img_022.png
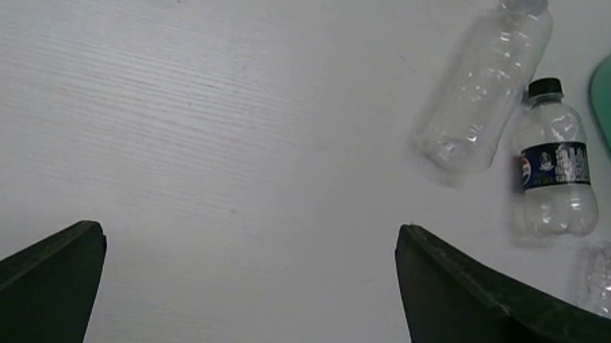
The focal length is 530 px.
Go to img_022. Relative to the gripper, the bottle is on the right.
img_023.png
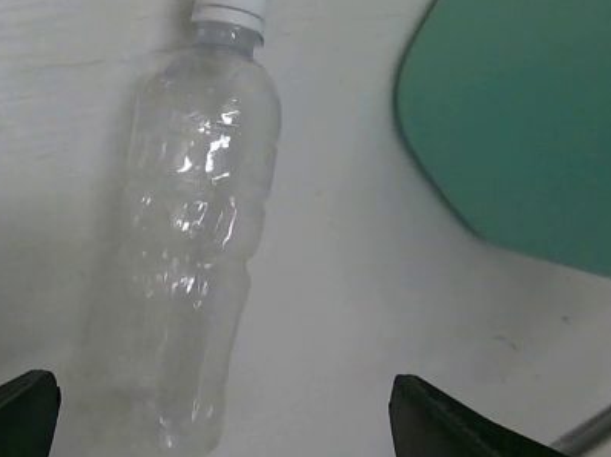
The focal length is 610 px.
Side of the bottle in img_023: left.
